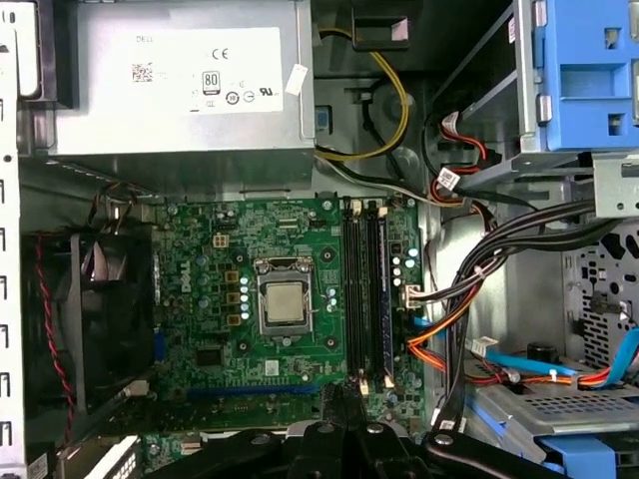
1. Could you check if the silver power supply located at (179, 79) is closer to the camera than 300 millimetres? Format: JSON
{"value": true}
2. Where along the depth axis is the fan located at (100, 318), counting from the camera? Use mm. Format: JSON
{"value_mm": 219}
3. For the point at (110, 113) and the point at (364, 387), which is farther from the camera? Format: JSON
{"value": "point at (364, 387)"}
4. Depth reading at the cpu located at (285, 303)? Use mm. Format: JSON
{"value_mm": 329}
